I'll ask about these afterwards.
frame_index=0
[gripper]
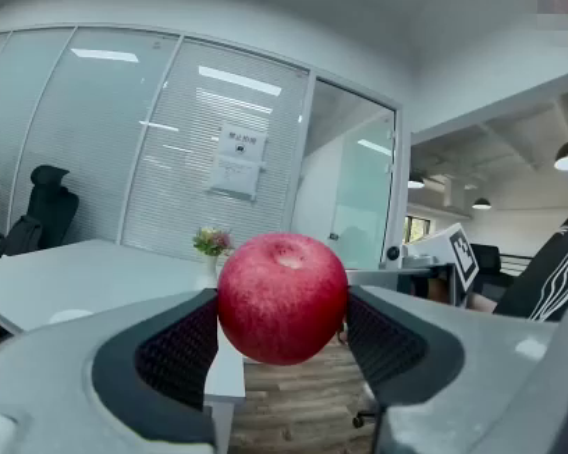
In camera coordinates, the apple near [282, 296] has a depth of 0.08 metres.
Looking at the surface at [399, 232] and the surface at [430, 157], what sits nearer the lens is the surface at [399, 232].
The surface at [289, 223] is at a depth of 1.56 metres.
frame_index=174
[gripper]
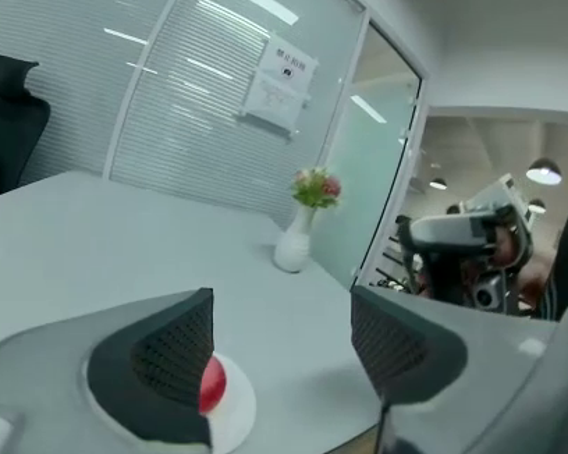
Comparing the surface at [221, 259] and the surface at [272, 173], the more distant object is the surface at [272, 173].
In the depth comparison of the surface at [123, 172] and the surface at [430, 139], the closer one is the surface at [123, 172].
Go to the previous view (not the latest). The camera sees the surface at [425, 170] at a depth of 3.53 metres.
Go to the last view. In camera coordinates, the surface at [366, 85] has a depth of 1.35 metres.
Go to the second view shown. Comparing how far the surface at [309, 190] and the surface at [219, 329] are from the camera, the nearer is the surface at [219, 329].
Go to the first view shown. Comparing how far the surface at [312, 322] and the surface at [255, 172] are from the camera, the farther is the surface at [255, 172].
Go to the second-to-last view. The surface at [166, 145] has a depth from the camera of 1.32 metres.
